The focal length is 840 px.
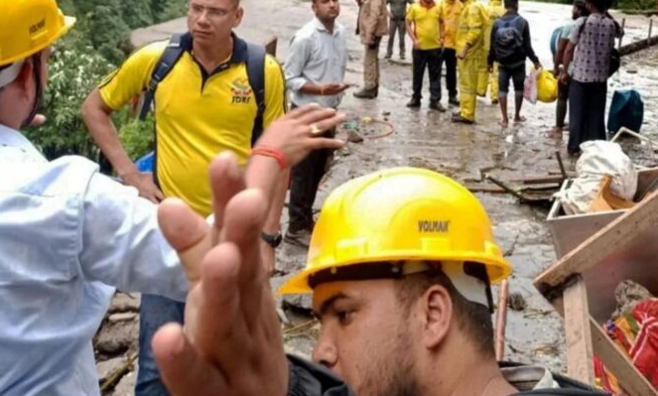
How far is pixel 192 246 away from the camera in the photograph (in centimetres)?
100

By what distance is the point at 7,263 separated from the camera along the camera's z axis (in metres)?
1.52

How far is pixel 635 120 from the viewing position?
10154mm

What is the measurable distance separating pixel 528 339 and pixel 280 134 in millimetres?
4020

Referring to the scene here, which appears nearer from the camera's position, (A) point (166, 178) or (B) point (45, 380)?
(B) point (45, 380)

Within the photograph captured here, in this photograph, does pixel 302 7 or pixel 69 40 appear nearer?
pixel 69 40

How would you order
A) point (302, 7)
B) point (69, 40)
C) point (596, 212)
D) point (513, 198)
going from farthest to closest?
point (302, 7) → point (69, 40) → point (513, 198) → point (596, 212)

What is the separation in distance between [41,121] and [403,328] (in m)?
1.19

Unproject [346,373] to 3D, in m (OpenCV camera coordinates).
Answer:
(0.04, 0.35, 1.67)

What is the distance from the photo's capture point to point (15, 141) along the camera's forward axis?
1.64 meters

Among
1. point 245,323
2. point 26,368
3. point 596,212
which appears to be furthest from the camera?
point 596,212

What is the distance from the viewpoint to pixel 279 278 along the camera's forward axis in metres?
5.94

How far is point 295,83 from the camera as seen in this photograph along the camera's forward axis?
6.13 m

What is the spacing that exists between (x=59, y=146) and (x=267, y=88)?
24.5 ft

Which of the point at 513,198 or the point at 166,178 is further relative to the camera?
the point at 513,198

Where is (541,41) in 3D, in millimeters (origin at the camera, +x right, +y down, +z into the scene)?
(4696, -3467, 18472)

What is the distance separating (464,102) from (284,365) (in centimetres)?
1023

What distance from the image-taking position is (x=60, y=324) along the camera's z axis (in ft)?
5.35

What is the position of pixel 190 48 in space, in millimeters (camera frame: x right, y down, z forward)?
(-594, -641, 3585)

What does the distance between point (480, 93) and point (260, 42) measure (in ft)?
18.9

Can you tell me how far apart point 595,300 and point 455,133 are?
6.32 metres

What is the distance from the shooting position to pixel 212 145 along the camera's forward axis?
3.52 meters

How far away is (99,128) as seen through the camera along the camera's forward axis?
3.67 metres
